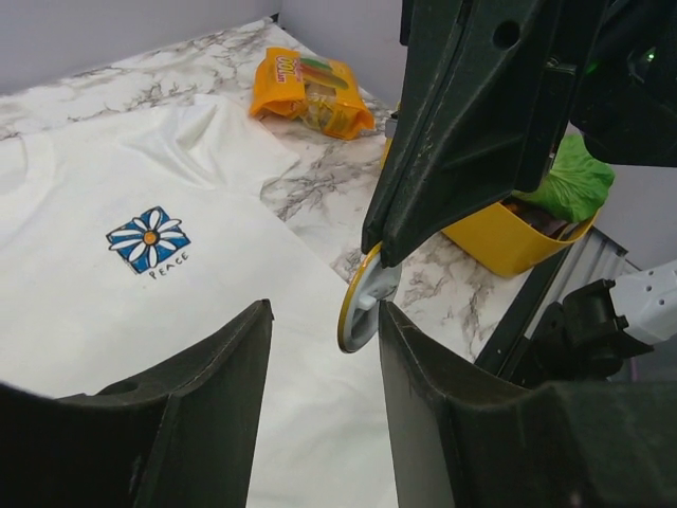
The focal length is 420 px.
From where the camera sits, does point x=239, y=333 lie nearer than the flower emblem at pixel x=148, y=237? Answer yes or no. yes
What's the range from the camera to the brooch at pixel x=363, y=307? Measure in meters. Estimated at 0.145 meters.
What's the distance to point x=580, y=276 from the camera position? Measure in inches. Somewhere near 26.3 inches.
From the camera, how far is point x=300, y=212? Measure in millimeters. Somewhere near 586 millimeters.
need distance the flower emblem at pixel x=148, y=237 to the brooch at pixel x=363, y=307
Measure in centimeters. My estimate is 43.0 centimeters.
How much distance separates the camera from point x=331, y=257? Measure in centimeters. Roughly 55.8 centimeters from the viewpoint.
